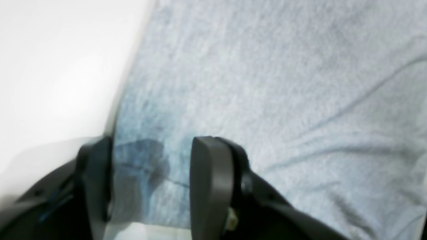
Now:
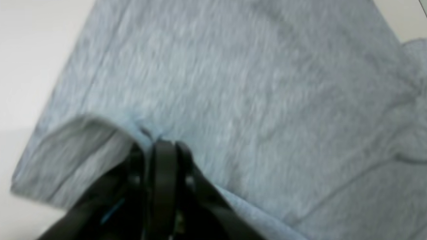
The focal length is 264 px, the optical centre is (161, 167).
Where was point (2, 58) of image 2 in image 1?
out of view
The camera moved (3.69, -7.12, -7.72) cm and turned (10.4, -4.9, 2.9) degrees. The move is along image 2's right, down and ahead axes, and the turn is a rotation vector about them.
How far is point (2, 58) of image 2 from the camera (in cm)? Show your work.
In image 1: out of view, so can't triangulate
Depth ~ 14.8 cm
